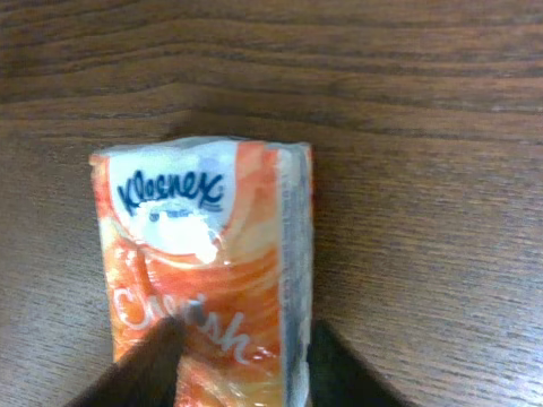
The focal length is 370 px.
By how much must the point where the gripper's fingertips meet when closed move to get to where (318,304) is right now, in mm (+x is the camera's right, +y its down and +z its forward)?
(21, -6, 10)

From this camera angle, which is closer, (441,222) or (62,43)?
(441,222)

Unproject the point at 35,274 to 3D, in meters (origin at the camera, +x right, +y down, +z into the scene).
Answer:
(-0.094, 0.028, 0.138)

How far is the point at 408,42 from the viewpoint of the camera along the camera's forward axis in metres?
0.087

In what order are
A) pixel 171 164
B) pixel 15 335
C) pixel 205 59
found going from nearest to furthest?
pixel 171 164
pixel 205 59
pixel 15 335

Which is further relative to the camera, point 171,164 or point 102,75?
point 102,75

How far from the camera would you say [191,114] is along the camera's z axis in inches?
4.17

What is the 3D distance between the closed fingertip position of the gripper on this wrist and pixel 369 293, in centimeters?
3.6

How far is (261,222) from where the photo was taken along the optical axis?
0.245 ft

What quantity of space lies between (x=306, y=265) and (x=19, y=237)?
0.117 metres

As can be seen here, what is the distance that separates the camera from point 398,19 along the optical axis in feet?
0.283

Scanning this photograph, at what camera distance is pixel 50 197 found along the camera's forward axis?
129 millimetres

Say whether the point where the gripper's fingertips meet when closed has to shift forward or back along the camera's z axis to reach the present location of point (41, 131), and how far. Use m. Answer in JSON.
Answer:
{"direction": "forward", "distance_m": 0.030}

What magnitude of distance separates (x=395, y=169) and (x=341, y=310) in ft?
0.134

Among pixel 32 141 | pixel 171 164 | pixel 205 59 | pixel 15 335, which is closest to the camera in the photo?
pixel 171 164

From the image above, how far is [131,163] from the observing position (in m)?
0.078

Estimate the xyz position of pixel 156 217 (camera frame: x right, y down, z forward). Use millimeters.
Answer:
(-25, 3, 77)

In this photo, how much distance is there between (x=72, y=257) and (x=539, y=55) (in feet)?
0.484

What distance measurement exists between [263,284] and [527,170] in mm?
63

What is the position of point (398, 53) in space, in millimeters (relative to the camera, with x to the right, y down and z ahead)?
(29, -35, 88)

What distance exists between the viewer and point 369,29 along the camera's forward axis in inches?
3.48

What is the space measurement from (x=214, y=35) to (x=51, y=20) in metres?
0.061

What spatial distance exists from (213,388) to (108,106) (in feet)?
0.293

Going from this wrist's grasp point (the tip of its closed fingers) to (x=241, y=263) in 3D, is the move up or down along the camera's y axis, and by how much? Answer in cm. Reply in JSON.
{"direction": "up", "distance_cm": 2.2}

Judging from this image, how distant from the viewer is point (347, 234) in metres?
0.099

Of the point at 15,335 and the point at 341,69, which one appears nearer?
the point at 341,69

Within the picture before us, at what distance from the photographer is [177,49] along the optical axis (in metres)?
0.104
